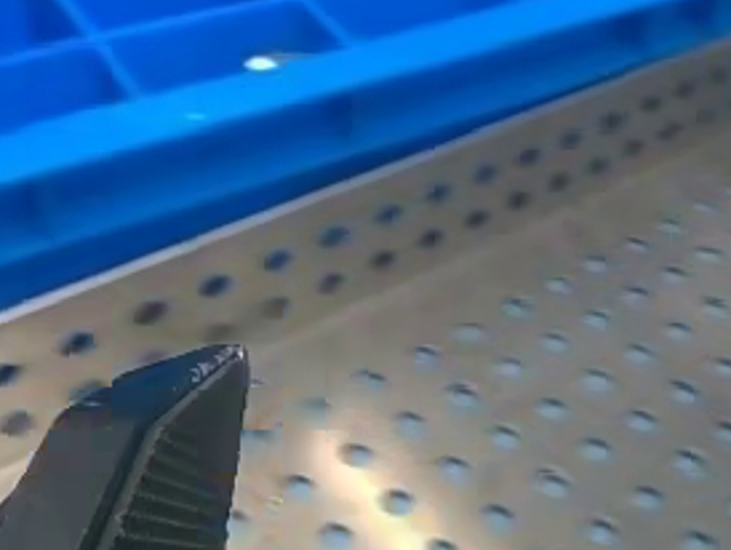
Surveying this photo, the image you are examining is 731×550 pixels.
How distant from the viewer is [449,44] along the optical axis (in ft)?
0.877

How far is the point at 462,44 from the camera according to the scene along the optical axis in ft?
0.879

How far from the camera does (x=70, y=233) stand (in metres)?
0.232

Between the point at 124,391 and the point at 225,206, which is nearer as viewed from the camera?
the point at 124,391

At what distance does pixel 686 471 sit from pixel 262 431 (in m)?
0.097

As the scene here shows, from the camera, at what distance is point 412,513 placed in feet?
0.743

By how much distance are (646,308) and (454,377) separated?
0.193ft

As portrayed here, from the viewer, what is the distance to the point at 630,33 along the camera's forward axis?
1.001 ft

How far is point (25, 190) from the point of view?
22.1cm

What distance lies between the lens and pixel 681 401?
0.253 metres

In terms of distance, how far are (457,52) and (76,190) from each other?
10.0 cm

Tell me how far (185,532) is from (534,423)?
17.2 cm

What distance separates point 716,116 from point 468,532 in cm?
17.3

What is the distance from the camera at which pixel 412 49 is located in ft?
0.864

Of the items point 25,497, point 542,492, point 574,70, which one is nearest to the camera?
point 25,497

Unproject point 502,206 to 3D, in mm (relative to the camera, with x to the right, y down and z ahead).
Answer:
(38, -18, 286)

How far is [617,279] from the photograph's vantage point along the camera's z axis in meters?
0.282

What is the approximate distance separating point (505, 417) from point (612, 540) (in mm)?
38

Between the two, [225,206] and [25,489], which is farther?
[225,206]

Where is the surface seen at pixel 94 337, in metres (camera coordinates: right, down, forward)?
(-0.057, 0.013, 0.227)

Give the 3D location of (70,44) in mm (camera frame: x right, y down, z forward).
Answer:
(-77, -60, 280)

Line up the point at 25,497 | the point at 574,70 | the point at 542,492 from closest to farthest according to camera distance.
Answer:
1. the point at 25,497
2. the point at 542,492
3. the point at 574,70

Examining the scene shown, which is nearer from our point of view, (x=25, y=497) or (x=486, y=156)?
(x=25, y=497)
